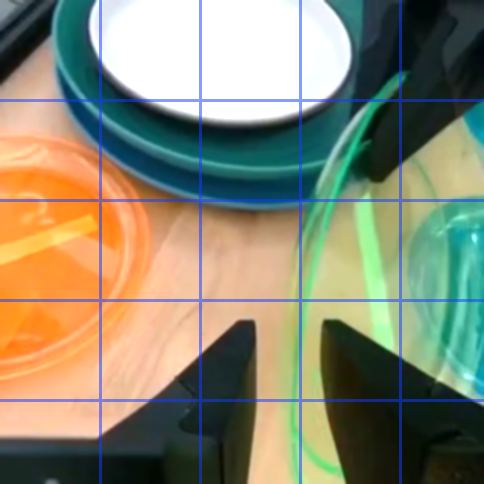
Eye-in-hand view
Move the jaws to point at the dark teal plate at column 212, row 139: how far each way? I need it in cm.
left by 3.2, up by 3.0
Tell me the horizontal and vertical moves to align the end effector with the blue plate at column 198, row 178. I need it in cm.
left by 4.0, up by 0.7
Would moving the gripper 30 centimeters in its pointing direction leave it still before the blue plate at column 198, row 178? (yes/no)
no
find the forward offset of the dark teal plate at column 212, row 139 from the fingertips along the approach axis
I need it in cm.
20.7
